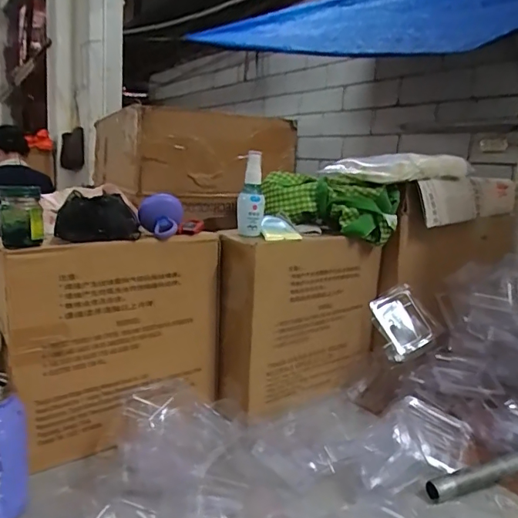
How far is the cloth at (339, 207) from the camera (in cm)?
76.8
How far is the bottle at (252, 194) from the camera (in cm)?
67.9
